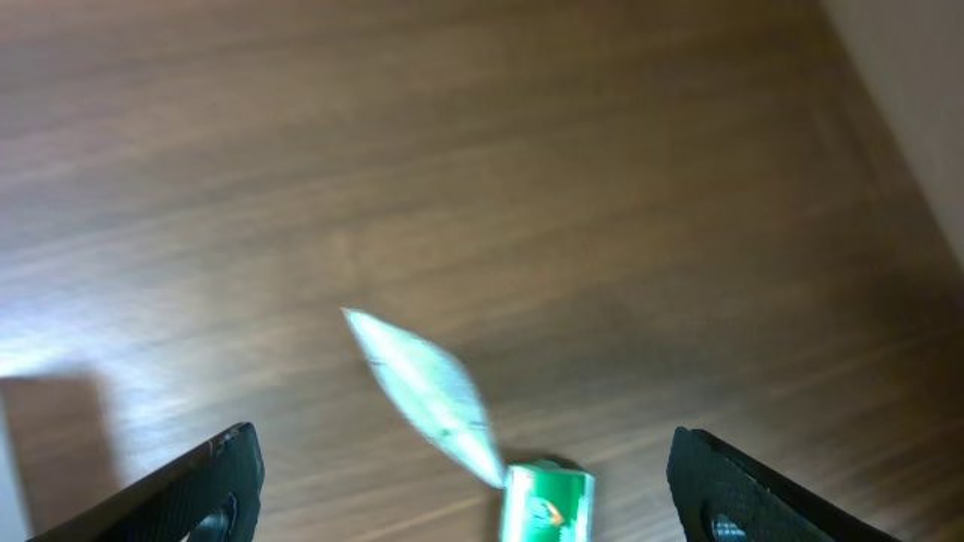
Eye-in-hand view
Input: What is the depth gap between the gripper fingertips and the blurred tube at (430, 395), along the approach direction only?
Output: roughly 217 mm
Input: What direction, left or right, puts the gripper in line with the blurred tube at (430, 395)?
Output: left
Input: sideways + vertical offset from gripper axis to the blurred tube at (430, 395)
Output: 36 mm left, 163 mm down
